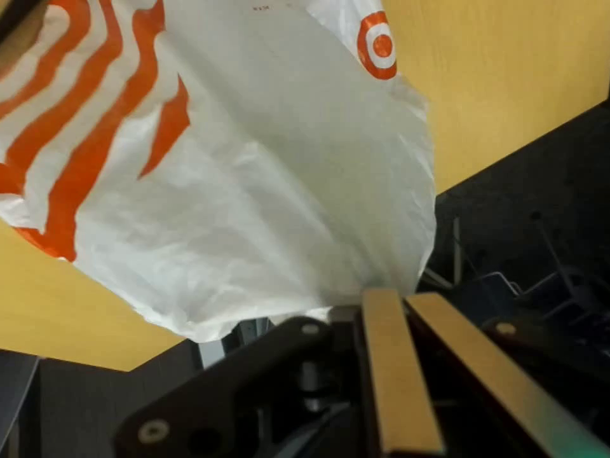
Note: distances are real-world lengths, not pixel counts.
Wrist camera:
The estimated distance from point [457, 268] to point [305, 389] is 3276 mm.
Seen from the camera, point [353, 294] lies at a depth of 142 mm.
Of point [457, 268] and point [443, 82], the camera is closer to point [443, 82].
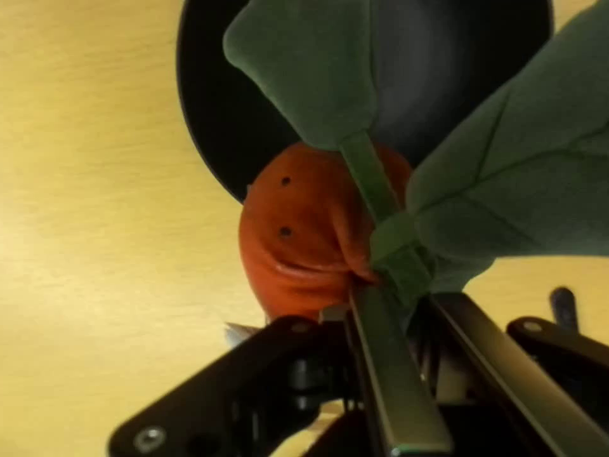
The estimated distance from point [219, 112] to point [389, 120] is 104 mm.
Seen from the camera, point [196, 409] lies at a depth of 88 mm.
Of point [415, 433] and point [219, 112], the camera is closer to point [415, 433].
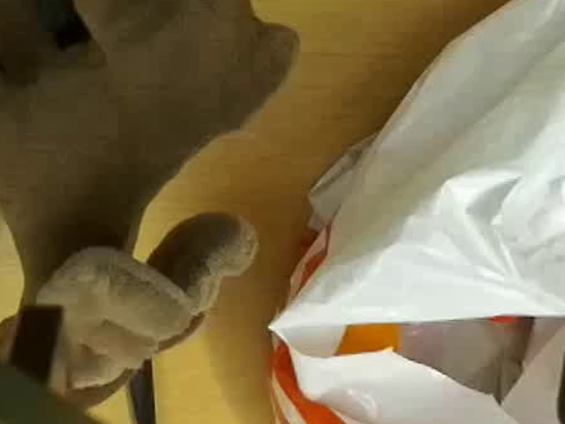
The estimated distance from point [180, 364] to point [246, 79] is 261 mm.
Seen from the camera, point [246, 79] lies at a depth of 265 mm.
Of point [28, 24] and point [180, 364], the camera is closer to point [28, 24].
